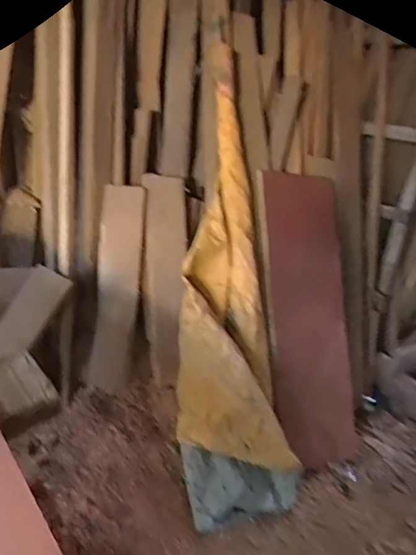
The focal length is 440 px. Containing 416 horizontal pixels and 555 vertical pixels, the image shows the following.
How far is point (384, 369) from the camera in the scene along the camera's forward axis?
7.189 feet

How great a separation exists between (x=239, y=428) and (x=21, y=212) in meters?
1.148

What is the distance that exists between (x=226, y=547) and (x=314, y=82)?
2107 mm

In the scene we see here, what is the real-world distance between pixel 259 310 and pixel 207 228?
1.231ft

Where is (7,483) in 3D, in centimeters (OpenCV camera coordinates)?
(-31.7, 32.6, 69.9)

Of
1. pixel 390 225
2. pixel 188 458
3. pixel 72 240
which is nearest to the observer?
pixel 188 458

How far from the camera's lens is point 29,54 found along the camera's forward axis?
1.641 meters

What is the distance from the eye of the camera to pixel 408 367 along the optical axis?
2.173 m

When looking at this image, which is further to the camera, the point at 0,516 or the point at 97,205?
the point at 97,205

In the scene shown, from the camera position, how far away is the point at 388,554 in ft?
5.002

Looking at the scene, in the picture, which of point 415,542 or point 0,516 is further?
point 415,542

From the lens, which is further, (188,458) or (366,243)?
(366,243)

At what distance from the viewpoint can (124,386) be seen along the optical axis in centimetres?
170.0

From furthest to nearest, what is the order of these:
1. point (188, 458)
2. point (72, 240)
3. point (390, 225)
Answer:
point (390, 225) → point (72, 240) → point (188, 458)

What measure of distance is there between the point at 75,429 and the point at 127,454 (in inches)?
8.19

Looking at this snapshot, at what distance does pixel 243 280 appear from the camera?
173.3 centimetres

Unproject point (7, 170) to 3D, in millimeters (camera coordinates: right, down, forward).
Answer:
(-786, -419, 1733)

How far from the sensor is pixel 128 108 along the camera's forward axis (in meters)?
1.957

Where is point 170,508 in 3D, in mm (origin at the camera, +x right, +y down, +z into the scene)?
(-128, 789, 1508)

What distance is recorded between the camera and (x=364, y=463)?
5.982 feet

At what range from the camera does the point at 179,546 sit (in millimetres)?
1428

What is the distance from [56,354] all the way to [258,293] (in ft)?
2.654

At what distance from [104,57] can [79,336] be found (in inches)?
42.50
